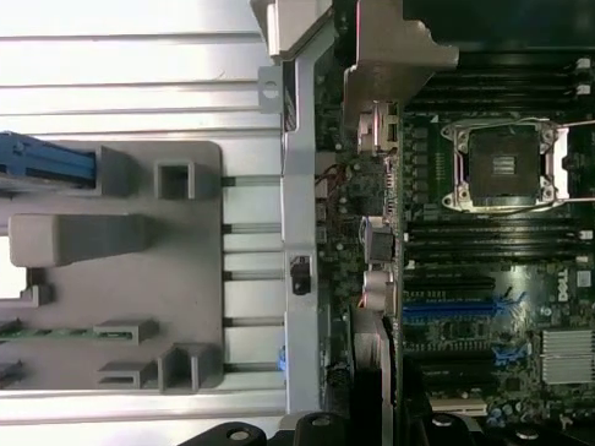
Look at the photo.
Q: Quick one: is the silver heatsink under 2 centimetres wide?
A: no
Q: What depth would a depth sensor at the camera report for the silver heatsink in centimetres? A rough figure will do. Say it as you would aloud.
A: forty centimetres
